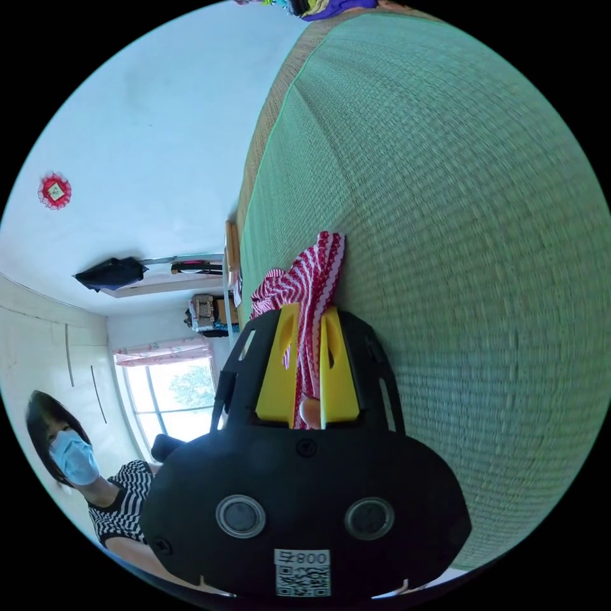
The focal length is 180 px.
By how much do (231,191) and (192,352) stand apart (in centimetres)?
360.5

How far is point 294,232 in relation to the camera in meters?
0.290

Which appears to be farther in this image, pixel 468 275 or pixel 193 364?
pixel 193 364

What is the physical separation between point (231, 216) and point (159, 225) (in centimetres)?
60.5

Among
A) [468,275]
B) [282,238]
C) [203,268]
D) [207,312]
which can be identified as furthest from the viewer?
[207,312]

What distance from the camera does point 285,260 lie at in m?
0.334

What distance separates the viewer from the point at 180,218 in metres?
1.031

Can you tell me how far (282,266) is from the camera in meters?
0.353

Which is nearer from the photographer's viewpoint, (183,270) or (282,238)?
(282,238)

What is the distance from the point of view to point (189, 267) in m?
1.651

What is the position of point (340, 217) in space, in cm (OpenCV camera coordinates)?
(3.4, -10.2, 17.5)

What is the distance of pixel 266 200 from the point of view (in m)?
0.428

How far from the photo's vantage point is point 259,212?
504 millimetres

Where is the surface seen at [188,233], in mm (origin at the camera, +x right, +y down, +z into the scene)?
(-1034, -668, 1241)

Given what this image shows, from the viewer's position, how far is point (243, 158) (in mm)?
718

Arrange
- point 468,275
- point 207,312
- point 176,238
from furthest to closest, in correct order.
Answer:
point 207,312 > point 176,238 > point 468,275

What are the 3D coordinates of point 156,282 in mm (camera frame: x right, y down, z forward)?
(-2448, -468, 2229)

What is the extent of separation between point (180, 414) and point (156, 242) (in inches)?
158.18

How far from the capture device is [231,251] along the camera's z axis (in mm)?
1115

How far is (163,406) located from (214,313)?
9.168ft

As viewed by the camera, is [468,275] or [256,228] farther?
[256,228]

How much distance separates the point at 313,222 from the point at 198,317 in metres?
3.278

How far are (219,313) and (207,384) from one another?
70.76 inches
